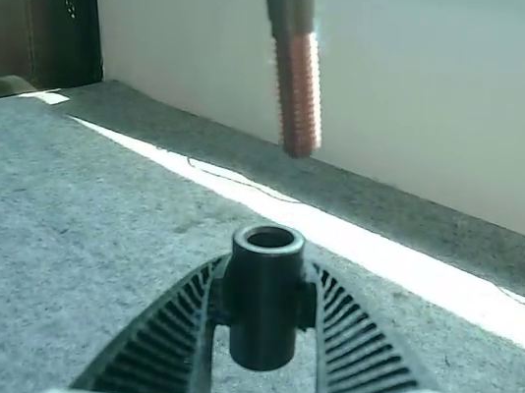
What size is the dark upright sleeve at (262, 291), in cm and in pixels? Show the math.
Actual size ≈ 3.9 cm
Endpoints: (248, 368), (276, 224)
Size in the image = √((276 − 248)² + (368 − 224)²) = 147 px
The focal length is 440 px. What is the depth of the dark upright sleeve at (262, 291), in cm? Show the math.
Distance from the camera = focal length × actual size ÷ size in the image = 440 × 3.9 ÷ 147 = 11.7 cm
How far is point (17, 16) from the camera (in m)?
0.65
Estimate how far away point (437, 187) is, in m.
0.49
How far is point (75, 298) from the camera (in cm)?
30.7
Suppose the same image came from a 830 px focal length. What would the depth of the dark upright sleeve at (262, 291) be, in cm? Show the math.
Distance from the camera = focal length × actual size ÷ size in the image = 830 × 3.9 ÷ 147 = 22.0 cm
